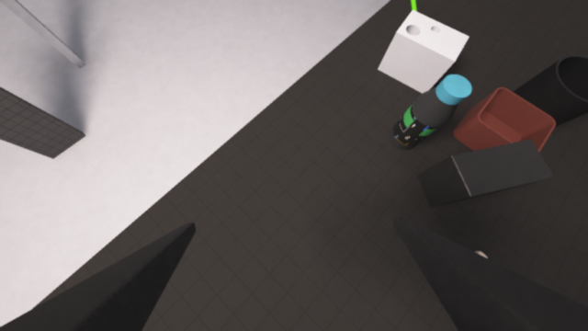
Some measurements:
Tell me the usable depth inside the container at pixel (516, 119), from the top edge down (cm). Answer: 4.6
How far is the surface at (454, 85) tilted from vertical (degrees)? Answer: 90
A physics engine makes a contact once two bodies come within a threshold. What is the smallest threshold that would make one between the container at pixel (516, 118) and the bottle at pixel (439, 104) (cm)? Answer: 5.9
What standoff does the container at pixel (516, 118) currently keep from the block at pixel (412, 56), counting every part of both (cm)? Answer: 7.1
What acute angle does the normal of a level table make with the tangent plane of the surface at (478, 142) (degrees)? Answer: 0
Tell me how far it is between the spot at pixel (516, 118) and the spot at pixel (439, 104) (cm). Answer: 19.9
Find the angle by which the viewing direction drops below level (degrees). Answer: 71
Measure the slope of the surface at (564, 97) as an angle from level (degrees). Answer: 90
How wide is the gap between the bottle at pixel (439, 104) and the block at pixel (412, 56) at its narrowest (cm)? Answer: 7.1
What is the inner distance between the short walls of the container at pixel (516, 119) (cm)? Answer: 8.2
